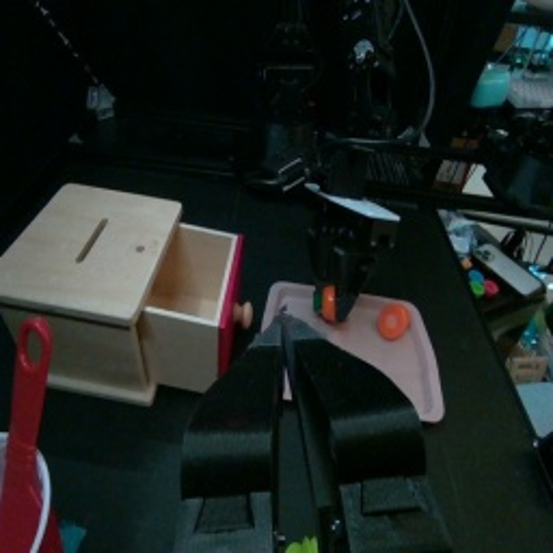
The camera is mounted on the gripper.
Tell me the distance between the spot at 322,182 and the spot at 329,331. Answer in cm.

18.1 cm.

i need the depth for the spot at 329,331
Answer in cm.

50.7 cm.

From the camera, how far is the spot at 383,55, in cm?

38.7 cm.

